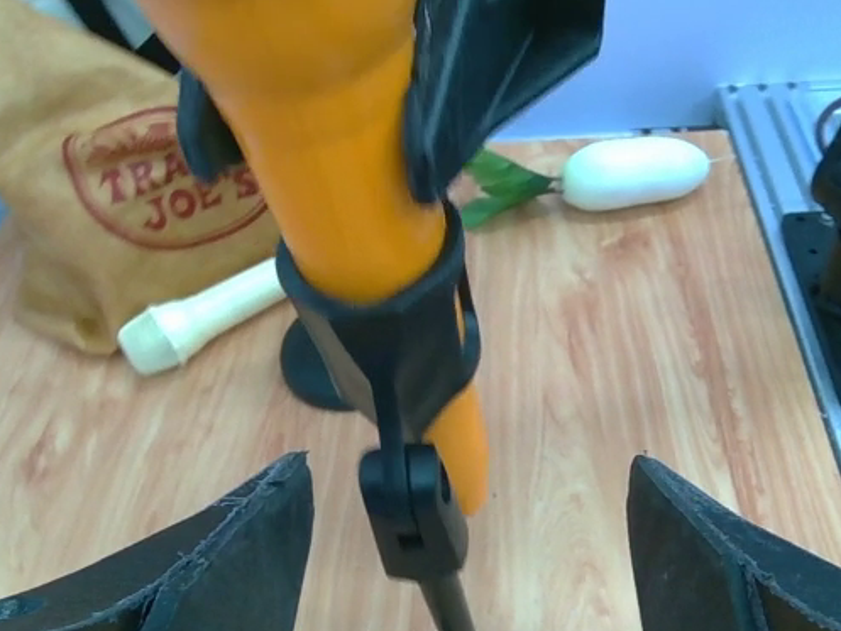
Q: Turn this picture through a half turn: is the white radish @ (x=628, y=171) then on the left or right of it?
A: Left.
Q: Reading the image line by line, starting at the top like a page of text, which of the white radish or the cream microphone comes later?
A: The cream microphone.
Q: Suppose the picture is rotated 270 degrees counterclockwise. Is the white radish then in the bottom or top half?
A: Bottom.
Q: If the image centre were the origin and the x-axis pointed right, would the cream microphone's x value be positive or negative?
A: Negative.
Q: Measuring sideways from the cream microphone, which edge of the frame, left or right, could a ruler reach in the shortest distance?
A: Left.
